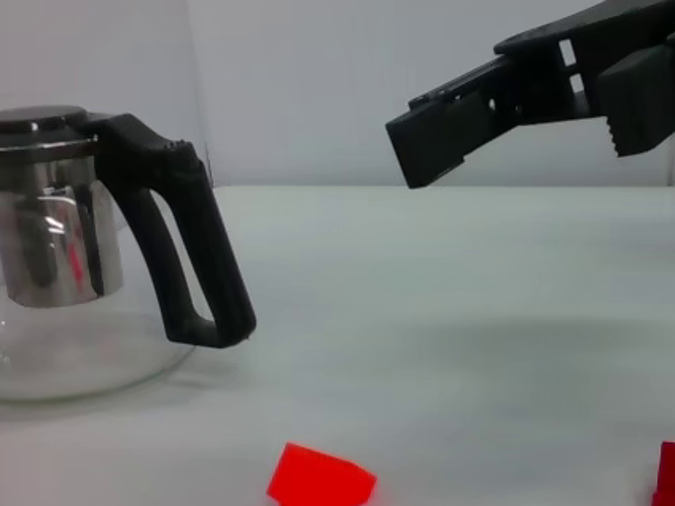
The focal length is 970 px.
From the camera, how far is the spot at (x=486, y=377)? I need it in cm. ~43 centimetres.
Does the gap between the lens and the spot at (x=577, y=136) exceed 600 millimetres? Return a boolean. True
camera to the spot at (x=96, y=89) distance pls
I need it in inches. ~28 inches.
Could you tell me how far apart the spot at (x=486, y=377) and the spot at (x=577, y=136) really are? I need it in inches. ~16 inches.
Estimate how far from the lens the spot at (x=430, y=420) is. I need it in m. ~0.39 metres.
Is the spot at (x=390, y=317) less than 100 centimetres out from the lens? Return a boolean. True
